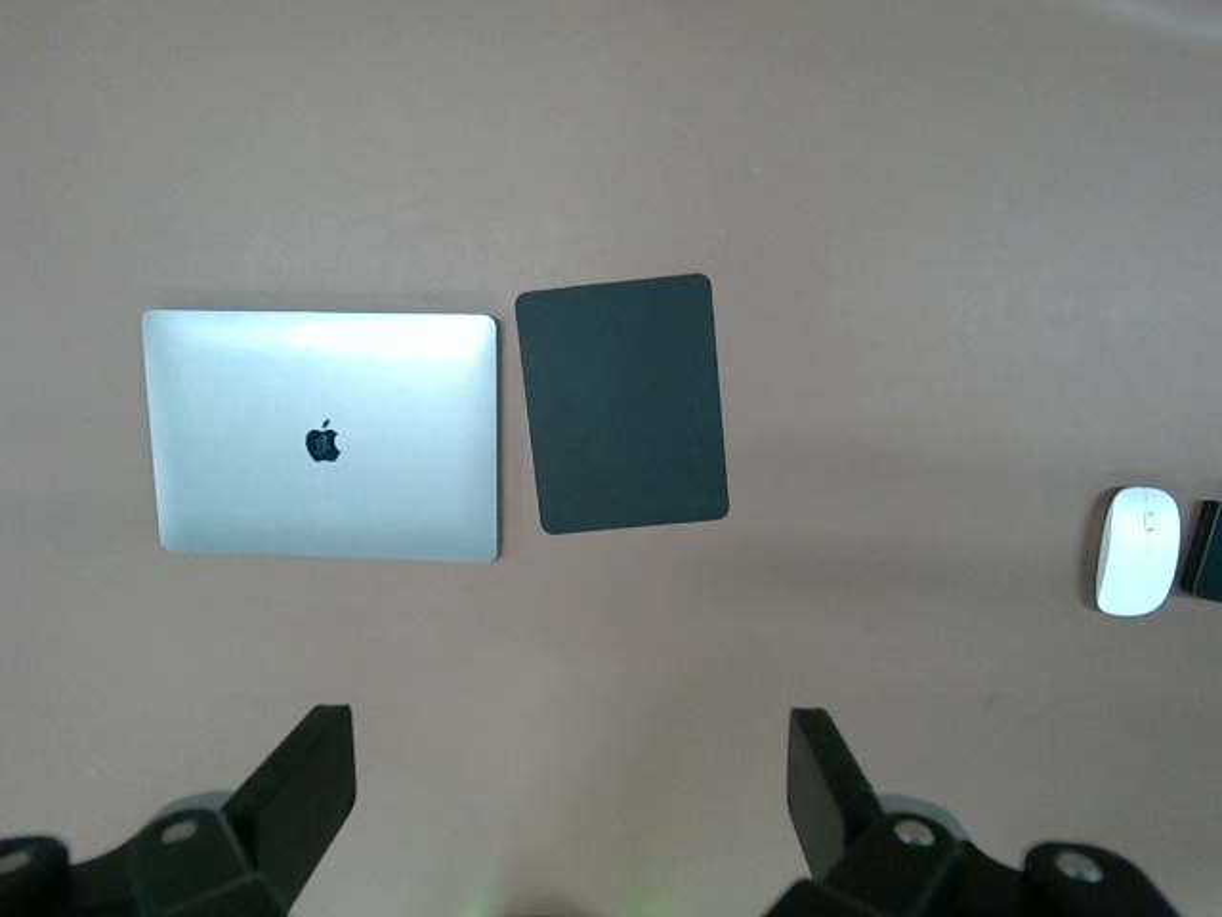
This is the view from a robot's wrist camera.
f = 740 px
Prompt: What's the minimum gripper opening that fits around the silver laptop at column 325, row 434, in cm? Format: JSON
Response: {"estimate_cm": 20.7}

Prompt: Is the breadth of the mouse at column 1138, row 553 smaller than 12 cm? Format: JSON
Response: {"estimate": true}

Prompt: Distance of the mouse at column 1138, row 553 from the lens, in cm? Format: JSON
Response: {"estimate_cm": 61.2}

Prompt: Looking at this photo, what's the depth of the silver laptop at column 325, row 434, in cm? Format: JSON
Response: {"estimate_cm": 62.8}

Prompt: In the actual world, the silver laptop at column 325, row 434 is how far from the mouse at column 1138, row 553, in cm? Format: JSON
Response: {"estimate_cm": 69.1}

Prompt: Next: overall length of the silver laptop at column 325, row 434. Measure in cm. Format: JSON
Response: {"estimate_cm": 30.1}

